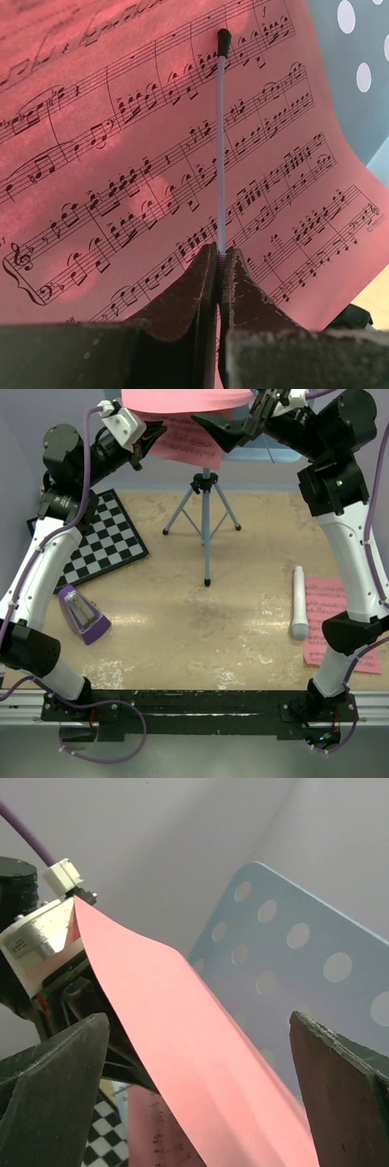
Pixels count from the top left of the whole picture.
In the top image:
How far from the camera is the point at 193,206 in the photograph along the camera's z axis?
163 mm

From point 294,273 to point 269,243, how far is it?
0.064 ft

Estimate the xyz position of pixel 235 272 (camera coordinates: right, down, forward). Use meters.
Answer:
(0.013, 0.025, 0.109)

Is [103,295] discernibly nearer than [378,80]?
Yes

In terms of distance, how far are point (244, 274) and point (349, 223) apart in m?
0.101

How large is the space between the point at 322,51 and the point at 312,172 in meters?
0.077

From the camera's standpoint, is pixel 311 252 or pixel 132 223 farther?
pixel 311 252

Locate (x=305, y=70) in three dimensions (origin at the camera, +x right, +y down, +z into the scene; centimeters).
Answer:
(6.1, -6.8, 18.4)

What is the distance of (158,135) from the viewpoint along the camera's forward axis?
0.499 feet

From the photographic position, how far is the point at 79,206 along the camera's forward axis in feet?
0.461

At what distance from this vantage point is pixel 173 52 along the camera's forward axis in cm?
14.9

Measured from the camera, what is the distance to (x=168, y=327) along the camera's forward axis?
71mm

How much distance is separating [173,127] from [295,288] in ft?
0.320

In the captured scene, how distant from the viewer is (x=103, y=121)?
0.143 metres

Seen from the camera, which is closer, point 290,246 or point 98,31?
point 98,31

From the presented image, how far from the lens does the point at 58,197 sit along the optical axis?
13.7 centimetres

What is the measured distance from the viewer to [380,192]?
0.188 metres
